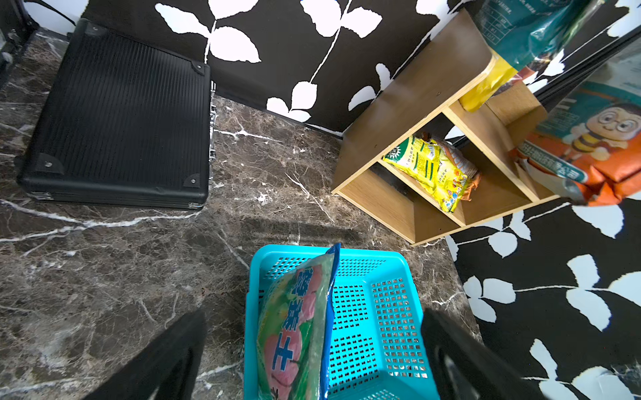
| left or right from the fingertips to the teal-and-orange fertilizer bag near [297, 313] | left |
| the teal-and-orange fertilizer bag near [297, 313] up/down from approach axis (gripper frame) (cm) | 10.2 down |
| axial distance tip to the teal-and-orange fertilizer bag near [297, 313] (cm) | 8.0 |
